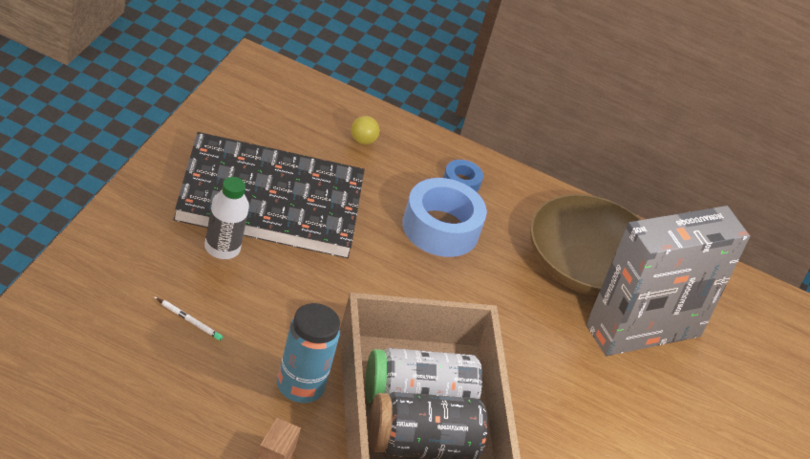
Operator: I want to know how far the box seen at (666, 279) is from the camera.
Robot: 2.26 meters.
Operator: Please tell me the depth of the book seen at (275, 193) as seen from the camera.
Robot: 2.40 meters.
Operator: Give the depth of the jar seen at (427, 426) relative to the camera.
Robot: 2.08 meters.
Operator: Work out how far the spot at (513, 453) is from the camera's viewpoint.
Robot: 2.08 meters.
Operator: For the log: distance between the jar seen at (427, 426) and the spot at (167, 111)?
Robot: 1.79 meters.
